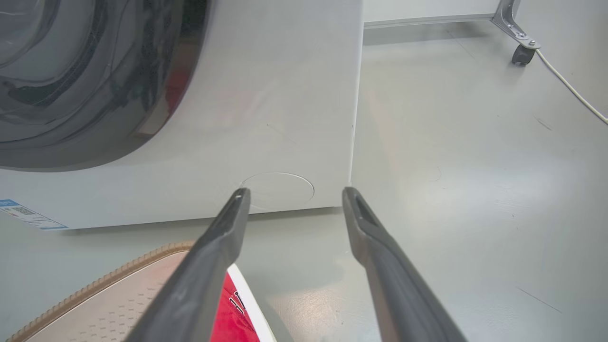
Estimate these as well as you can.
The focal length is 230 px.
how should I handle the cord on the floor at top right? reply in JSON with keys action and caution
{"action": "leave it in place and steer around it", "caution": "don't snag, pull or roll over it"}
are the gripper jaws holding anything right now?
No, the jaws are open and empty.
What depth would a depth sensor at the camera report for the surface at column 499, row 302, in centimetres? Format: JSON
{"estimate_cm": 32.7}
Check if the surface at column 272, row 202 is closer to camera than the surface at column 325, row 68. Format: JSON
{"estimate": false}
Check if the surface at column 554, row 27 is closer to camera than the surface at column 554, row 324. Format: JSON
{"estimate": false}
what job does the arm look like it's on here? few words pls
Possibly loading or unloading laundry
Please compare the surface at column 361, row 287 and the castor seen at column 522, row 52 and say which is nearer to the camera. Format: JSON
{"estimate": "surface at column 361, row 287"}
